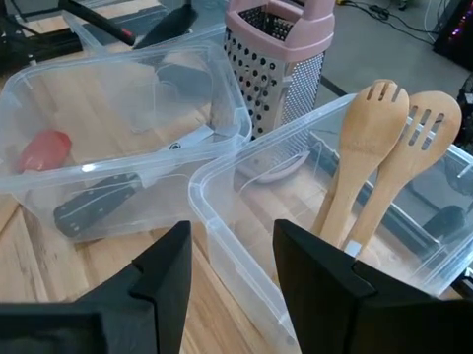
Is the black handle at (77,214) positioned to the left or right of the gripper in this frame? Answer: The black handle at (77,214) is positioned to the gripper's left.
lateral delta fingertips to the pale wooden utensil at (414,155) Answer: Taken left-right from the claw, the pale wooden utensil at (414,155) is located 7.8 in to the right.
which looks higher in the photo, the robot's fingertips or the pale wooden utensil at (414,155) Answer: In the photo, the pale wooden utensil at (414,155) appears higher than the robot's fingertips.
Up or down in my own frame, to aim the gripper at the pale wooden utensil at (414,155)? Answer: For pointing at the pale wooden utensil at (414,155), the required vertical shift in the gripper frame is down.
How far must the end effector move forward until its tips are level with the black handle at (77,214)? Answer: In the pointing direction, the distance still to close between the jaws and the black handle at (77,214) is 8.6 in.
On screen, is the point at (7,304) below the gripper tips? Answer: Yes.
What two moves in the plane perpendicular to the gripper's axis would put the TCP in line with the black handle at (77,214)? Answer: In the tool frame, pointing the fingers straight at the black handle at (77,214) calls for a shift of 6.1 in to the left and 4.2 in down.
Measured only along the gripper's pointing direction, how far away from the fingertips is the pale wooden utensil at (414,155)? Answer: Along the tool axis, the pale wooden utensil at (414,155) sits beyond the tool tip by 8.2 in.
